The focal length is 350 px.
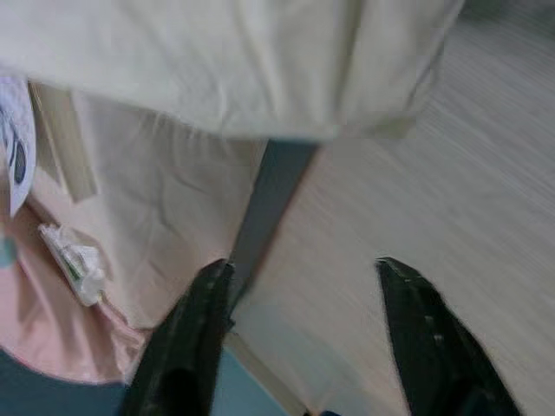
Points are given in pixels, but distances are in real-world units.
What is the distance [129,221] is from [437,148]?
0.404 meters

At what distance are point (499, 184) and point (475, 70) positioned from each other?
14.6cm

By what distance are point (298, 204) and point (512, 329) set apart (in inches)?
16.94

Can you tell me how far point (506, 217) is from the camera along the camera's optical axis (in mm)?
464

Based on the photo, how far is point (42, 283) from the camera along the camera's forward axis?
467 millimetres

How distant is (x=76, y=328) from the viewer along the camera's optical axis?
0.500m

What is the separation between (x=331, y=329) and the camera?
0.877 meters

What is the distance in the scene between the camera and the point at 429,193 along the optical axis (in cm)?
52.2

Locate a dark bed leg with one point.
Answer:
(273, 208)

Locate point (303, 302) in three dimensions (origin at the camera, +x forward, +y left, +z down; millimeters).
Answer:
(924, -57, 254)

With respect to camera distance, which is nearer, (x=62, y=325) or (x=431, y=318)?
(x=431, y=318)

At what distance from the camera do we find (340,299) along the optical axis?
0.798 metres

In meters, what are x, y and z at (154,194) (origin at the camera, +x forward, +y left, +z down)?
(0.292, 0.105, -0.009)

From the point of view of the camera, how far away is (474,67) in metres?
0.422

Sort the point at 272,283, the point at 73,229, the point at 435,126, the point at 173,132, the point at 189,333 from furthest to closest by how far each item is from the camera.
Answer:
1. the point at 272,283
2. the point at 435,126
3. the point at 73,229
4. the point at 173,132
5. the point at 189,333

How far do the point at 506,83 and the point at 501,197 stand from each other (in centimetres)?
14.3

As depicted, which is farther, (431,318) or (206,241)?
(206,241)

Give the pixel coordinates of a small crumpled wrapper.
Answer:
(75, 260)

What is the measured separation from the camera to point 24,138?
0.243 metres
